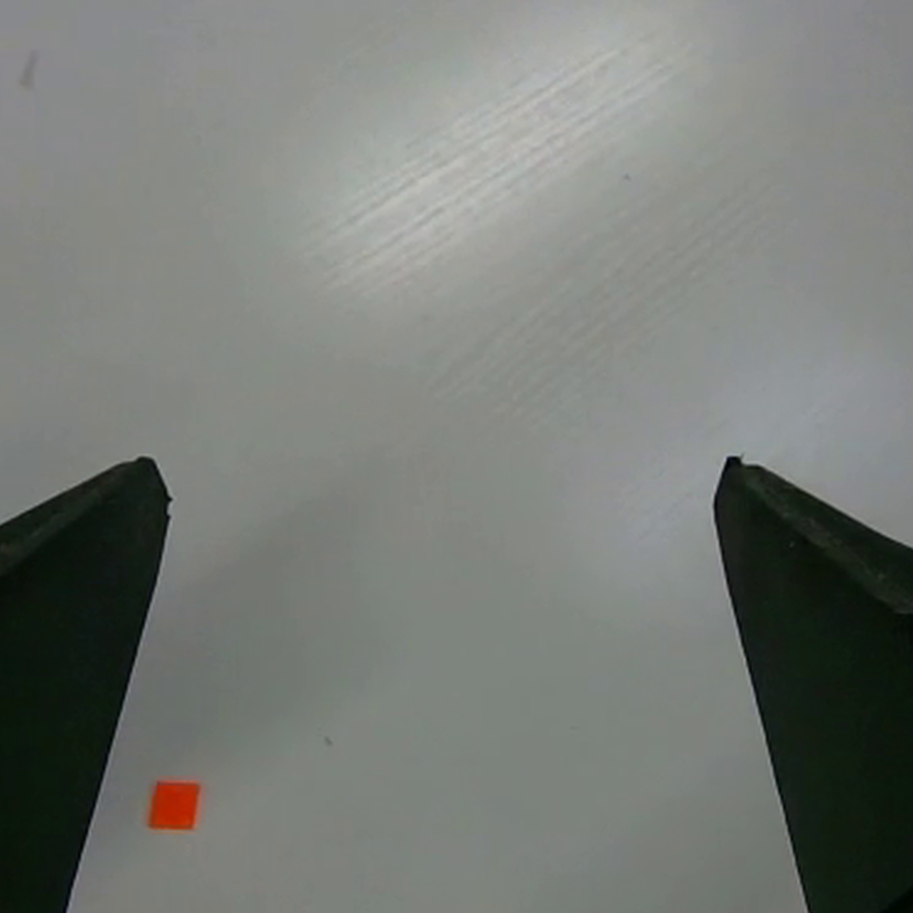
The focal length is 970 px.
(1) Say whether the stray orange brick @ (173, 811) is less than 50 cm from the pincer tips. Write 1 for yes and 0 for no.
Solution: 1
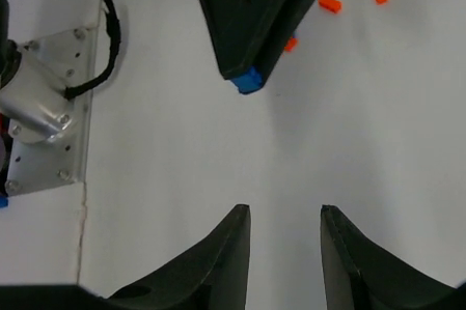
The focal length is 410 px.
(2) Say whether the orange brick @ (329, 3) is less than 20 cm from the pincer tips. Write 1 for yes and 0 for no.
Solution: 0
